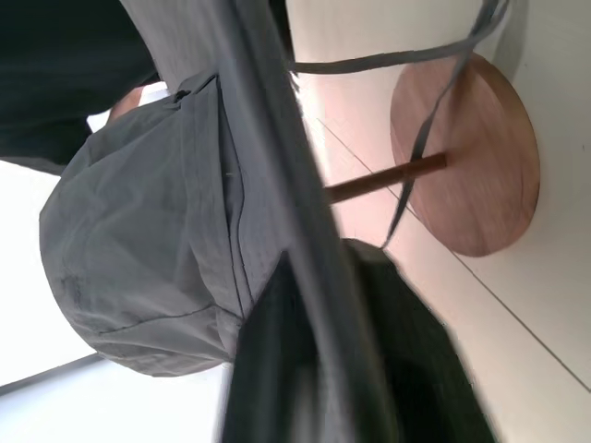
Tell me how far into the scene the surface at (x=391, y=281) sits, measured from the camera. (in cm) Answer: Its depth is about 7.2 cm.
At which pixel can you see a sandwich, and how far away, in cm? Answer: I don't see a sandwich.
